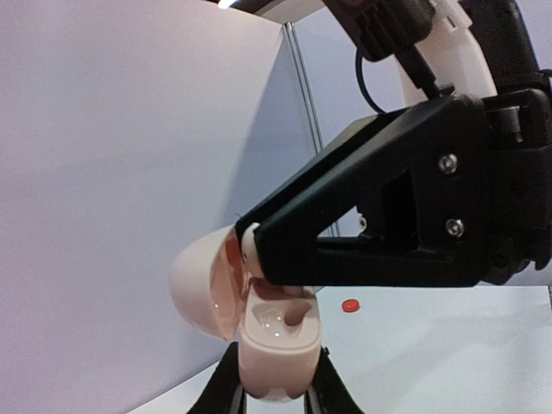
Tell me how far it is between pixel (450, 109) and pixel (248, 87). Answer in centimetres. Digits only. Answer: 78.2
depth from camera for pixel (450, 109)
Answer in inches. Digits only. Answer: 3.0
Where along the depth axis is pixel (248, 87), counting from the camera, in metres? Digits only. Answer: 0.788
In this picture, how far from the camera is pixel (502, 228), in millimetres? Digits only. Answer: 80
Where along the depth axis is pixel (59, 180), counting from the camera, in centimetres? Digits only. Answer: 43.7
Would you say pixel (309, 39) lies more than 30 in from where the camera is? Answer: Yes.
